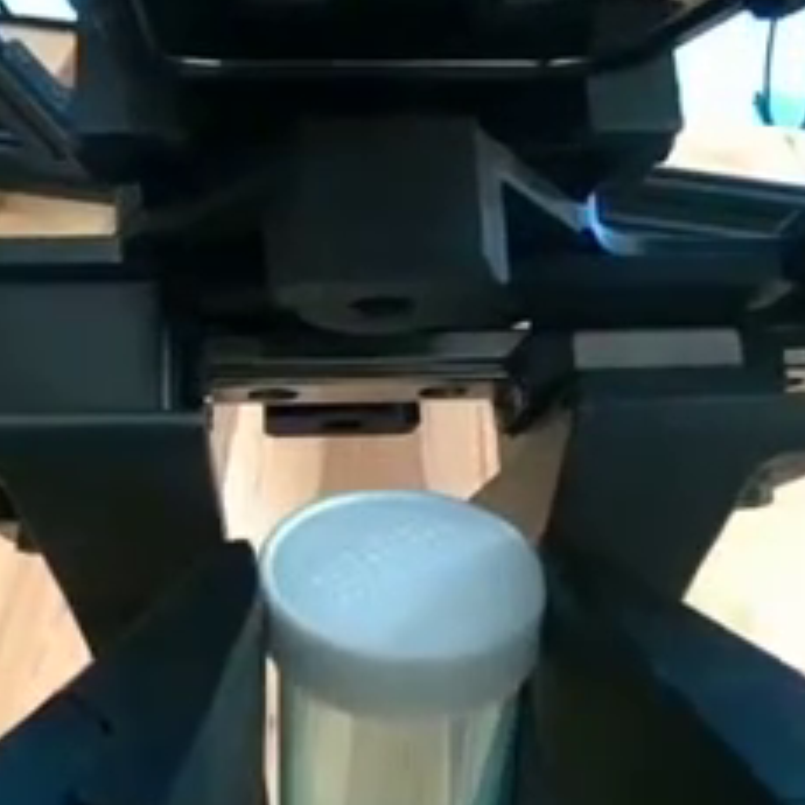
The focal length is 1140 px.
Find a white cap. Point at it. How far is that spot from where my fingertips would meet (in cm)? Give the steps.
Where the fingertips would meet: at (409, 587), depth ≈ 10.9 cm
White cap: at (404, 589), depth ≈ 9.6 cm
Ahead = object depth − fingertip depth = 9.6 − 10.9 = -1.3 cm
Right of the fingertips ≈ -0.2 cm
Down from the fingertips ≈ -0.2 cm
Total distance = √(ahead² + right² + down²) = √((-1.3)² + (-0.2)² + (-0.2)²) = 1.3 cm
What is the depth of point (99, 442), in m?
0.107
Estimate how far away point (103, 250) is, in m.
0.113
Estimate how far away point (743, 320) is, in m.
0.127
